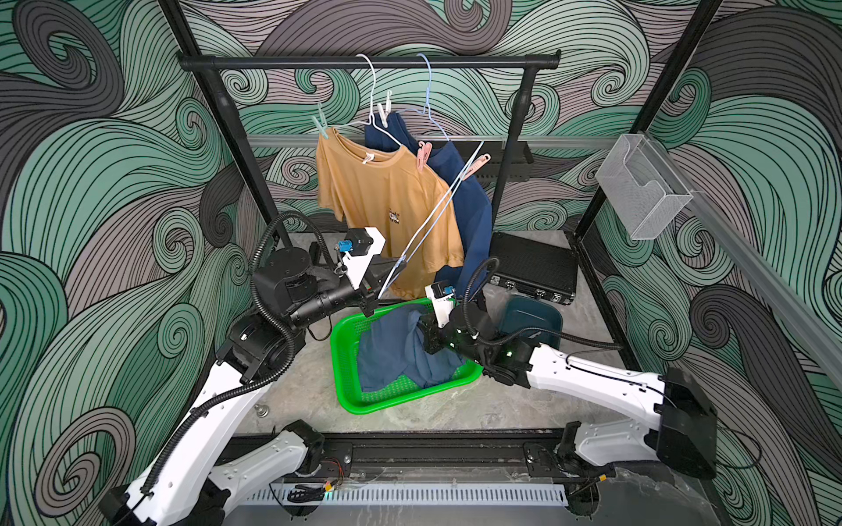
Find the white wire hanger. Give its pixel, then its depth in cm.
(372, 121), 62.9 cm
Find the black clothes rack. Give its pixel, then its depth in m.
(212, 66), 0.549 m
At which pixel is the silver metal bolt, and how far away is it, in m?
(262, 411), 0.805 m
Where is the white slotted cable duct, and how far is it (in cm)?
(521, 495), 71.2 cm
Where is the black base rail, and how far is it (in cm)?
(501, 453), 76.4 cm
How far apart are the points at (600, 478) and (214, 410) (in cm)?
78.6
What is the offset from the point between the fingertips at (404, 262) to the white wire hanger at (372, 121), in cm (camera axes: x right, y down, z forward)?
-6.5, -27.7, 7.9
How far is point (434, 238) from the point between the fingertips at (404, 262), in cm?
17.4
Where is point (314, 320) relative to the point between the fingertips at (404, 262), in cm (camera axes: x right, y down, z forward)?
-13.0, 8.4, -8.1
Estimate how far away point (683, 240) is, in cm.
80.6
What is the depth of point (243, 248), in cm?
106.1
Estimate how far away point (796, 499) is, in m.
0.569
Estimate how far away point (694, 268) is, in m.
0.776
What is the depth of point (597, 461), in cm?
61.1
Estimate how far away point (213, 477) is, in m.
0.473
